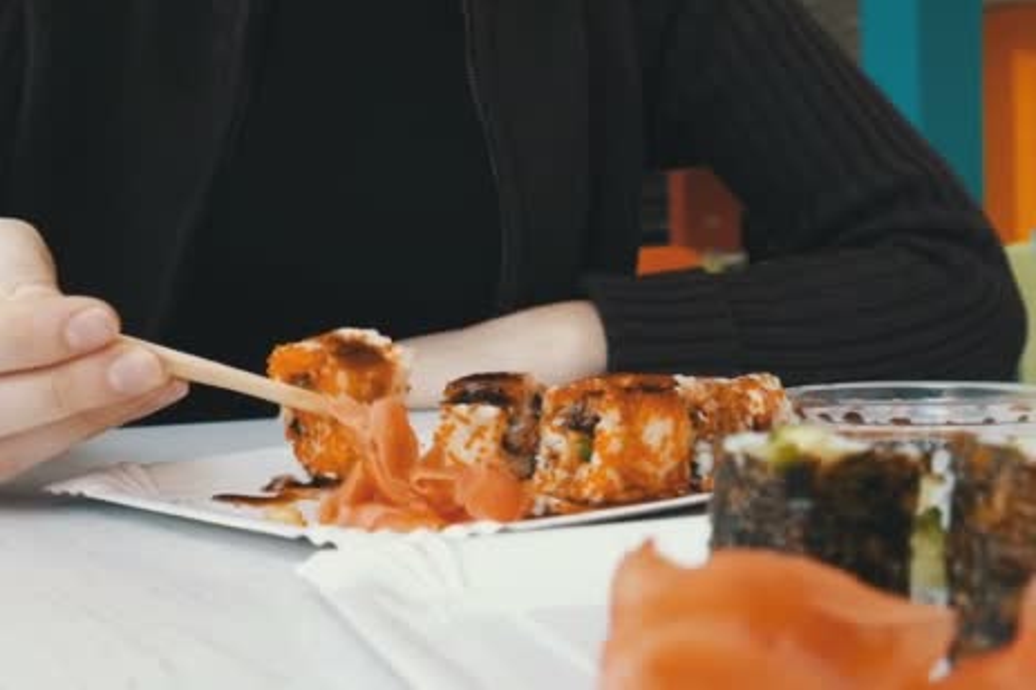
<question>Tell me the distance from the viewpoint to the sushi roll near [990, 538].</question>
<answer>The estimated depth of the sushi roll near [990, 538] from the camera is 34.4 cm.</answer>
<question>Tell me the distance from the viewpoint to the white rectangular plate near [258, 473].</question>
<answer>The estimated depth of the white rectangular plate near [258, 473] from the camera is 55.5 cm.</answer>
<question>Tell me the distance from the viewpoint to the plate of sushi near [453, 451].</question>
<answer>The estimated depth of the plate of sushi near [453, 451] from the camera is 52.1 cm.</answer>
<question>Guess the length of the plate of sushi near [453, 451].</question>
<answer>Physically, the plate of sushi near [453, 451] is about 18.0 cm in length.</answer>
